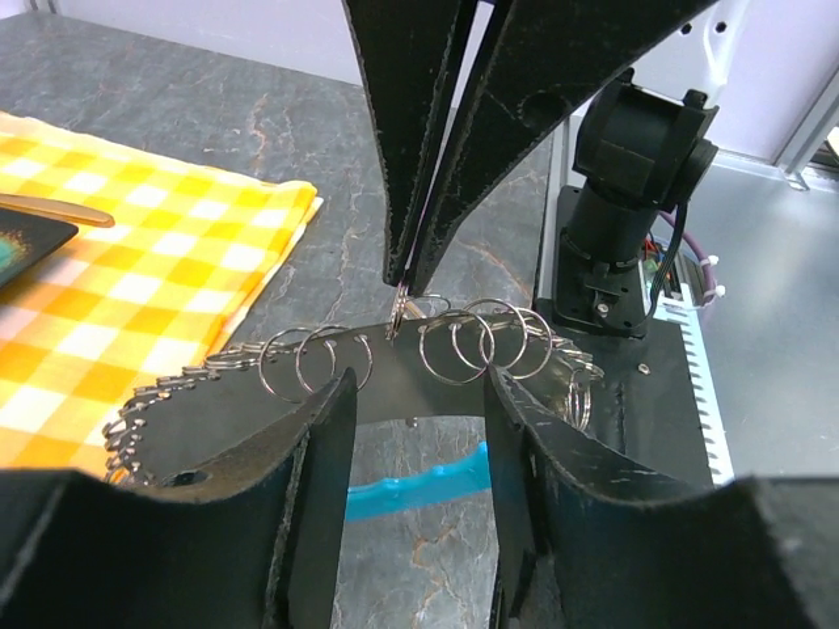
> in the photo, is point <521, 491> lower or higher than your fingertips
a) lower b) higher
a
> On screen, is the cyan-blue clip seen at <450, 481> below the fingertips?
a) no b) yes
b
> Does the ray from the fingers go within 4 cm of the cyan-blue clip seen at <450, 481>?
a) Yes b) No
b
